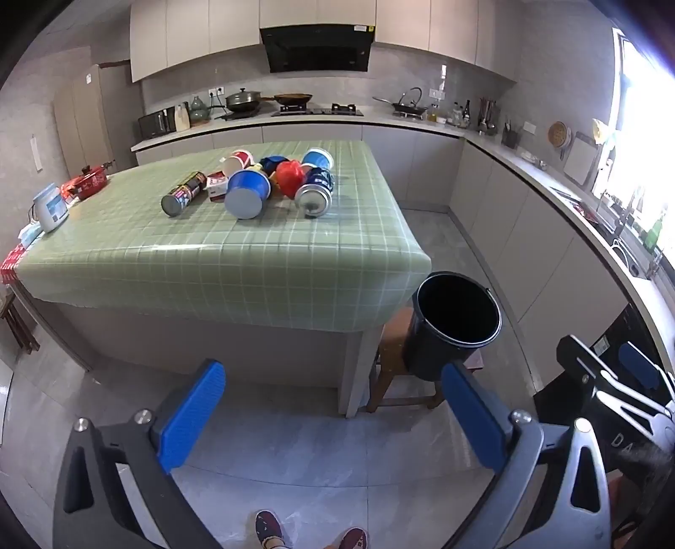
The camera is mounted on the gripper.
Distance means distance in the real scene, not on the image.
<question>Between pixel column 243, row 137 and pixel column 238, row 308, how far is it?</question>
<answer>1.87 meters</answer>
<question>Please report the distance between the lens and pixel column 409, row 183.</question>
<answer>2.01 meters</answer>
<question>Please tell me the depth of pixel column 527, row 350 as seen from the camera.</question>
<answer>1.13 meters</answer>
